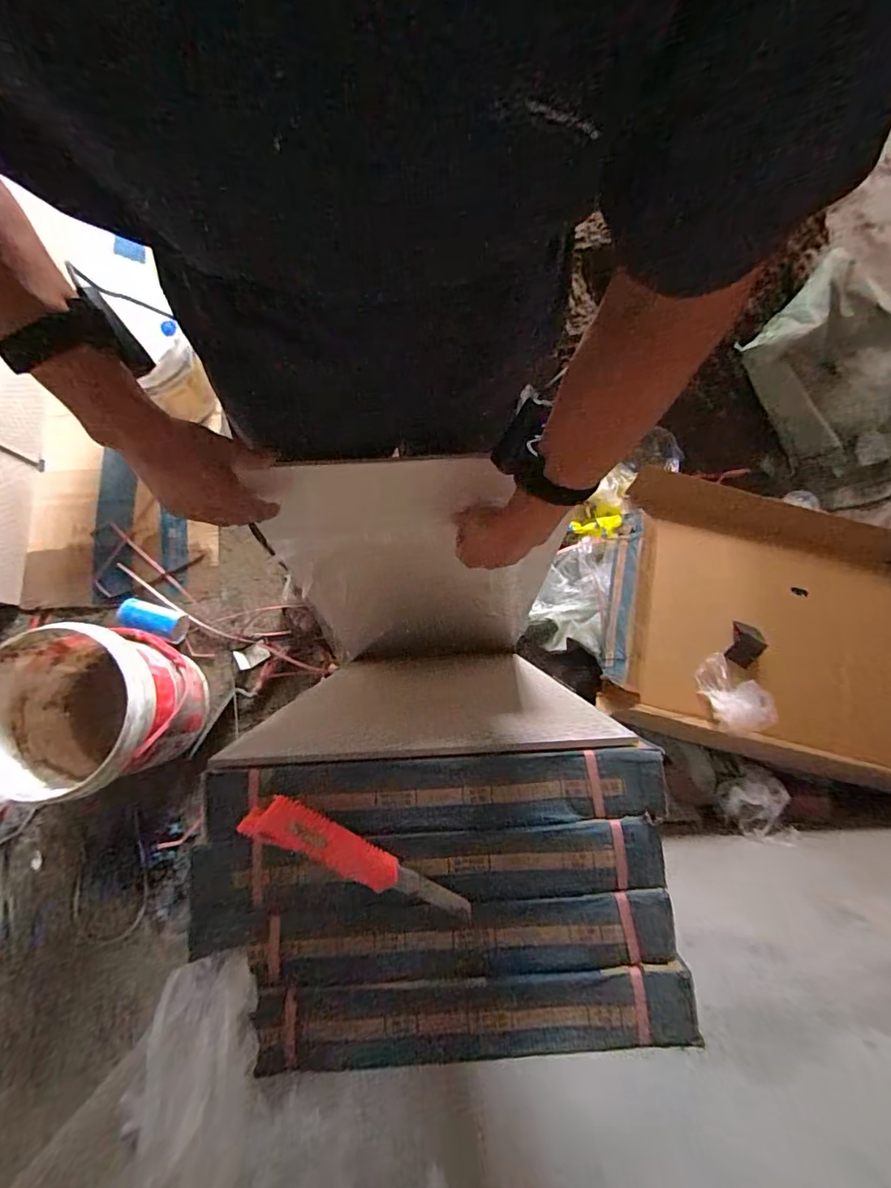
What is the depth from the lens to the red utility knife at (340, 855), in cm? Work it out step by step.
Opposite edges: (250, 810), (469, 905)
Actual span parallel to the image plane: about 20.7 cm
Apparent span = sqrt((469 - 250)^2 + (905 - 810)^2) = 239 px
Focal length: about 500 px
Distance = focal length * actual span / apparent span = 500 * 20.7 / 239 = 43.3 cm
